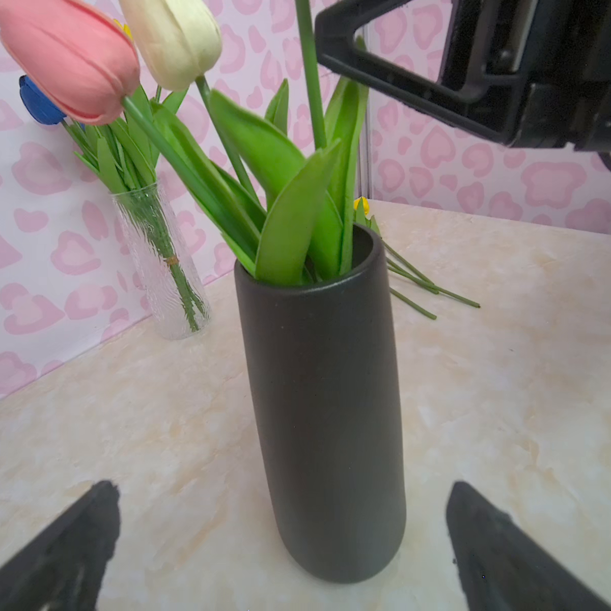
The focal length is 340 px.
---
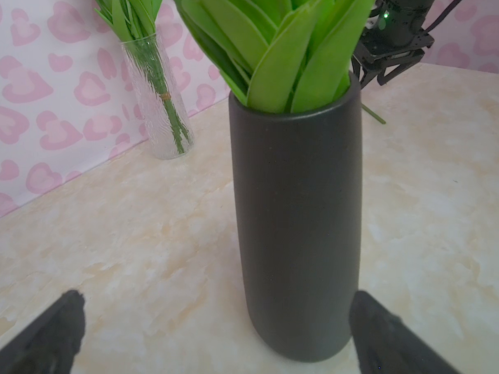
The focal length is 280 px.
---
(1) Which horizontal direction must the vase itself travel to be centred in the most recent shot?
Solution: right
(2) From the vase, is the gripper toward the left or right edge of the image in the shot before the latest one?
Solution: right
